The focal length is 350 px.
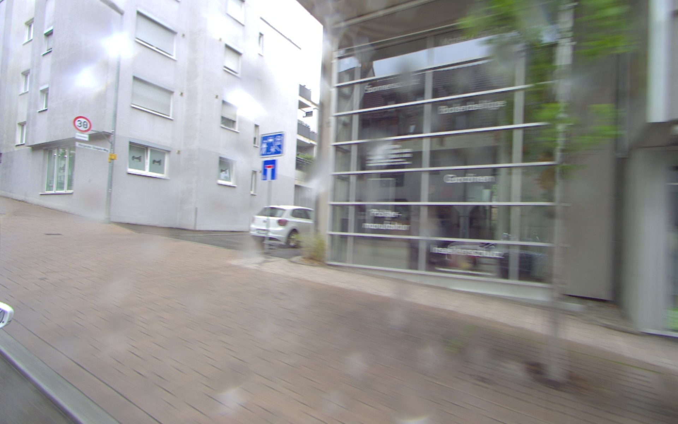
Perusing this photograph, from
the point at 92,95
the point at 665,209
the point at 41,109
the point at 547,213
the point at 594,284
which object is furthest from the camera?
the point at 41,109

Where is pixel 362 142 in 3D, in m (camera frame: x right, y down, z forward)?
(0.53, -1.80, 8.29)

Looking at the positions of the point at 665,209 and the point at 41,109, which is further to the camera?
the point at 41,109

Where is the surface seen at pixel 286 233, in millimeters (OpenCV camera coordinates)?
(-1857, 390, 11946)

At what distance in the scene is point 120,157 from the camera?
14423mm

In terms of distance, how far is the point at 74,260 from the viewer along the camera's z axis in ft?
22.6

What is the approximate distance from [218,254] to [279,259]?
5.29 ft

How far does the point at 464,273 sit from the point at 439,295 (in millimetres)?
988

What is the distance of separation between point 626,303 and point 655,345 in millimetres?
1350

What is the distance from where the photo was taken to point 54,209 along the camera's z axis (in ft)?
54.2

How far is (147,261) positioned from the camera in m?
7.39

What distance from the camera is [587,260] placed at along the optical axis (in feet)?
22.1

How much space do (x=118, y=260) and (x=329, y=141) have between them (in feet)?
19.1

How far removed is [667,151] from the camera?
524 centimetres

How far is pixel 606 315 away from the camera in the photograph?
6110 millimetres

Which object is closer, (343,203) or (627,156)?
(627,156)

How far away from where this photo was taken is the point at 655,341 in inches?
199

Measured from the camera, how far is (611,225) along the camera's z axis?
6.55 metres

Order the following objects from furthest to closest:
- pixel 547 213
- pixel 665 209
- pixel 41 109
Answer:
pixel 41 109 → pixel 547 213 → pixel 665 209

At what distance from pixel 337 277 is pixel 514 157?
4.33 m

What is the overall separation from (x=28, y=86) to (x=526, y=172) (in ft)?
82.0

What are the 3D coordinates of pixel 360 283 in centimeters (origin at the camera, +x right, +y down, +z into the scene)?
(40, 120, 705)

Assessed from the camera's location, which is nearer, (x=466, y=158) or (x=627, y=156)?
(x=627, y=156)
